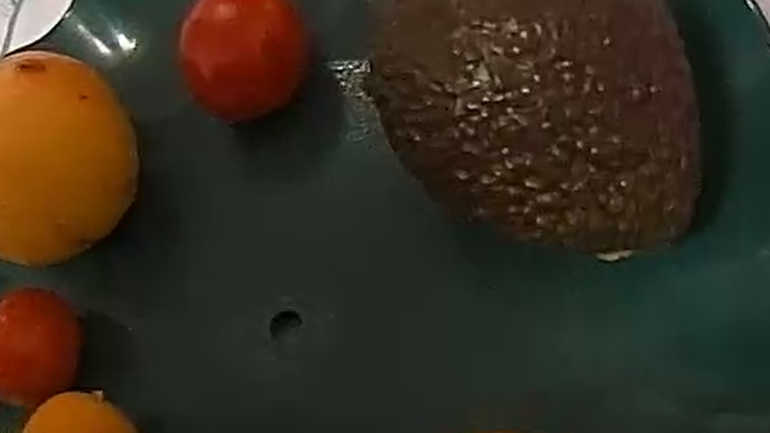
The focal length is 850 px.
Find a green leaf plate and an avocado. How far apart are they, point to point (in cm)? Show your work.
Green leaf plate: at (283, 308), depth ≈ 19.4 cm
Avocado: at (530, 89), depth ≈ 14.2 cm
Difference in the image plane ≈ 6.3 cm
Depth difference = 19.4 − 14.2 = 5.2 cm
Total distance = √(difference in the image plane² + depth difference²) = √(6.3² + 5.2²) = 8.2 cm
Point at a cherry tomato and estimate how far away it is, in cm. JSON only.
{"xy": [246, 45], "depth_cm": 19.7}
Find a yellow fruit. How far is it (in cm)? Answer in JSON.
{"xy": [38, 164], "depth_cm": 18.2}
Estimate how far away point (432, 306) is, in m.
0.18
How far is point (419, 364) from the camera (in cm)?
18.0
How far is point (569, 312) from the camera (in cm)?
17.2
